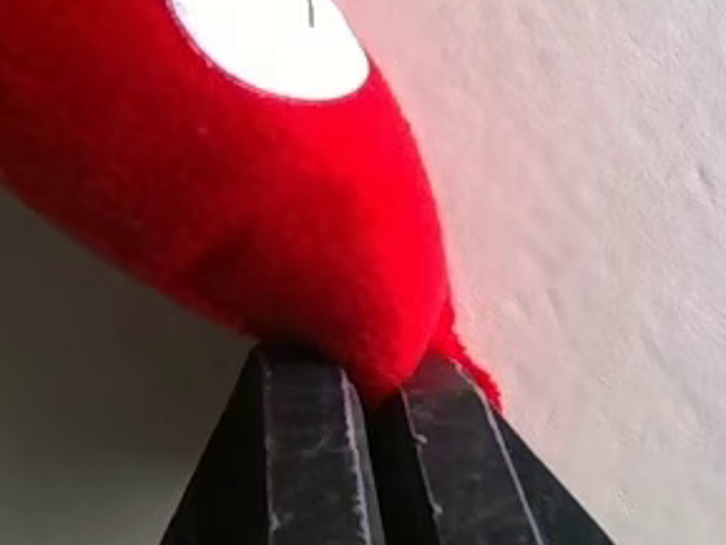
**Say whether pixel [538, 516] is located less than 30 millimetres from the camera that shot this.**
No

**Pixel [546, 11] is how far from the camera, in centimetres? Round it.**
10 centimetres

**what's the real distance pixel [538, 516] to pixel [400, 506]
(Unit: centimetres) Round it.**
1 centimetre

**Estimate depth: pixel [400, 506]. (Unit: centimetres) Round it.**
7 centimetres

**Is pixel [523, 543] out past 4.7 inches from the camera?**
No

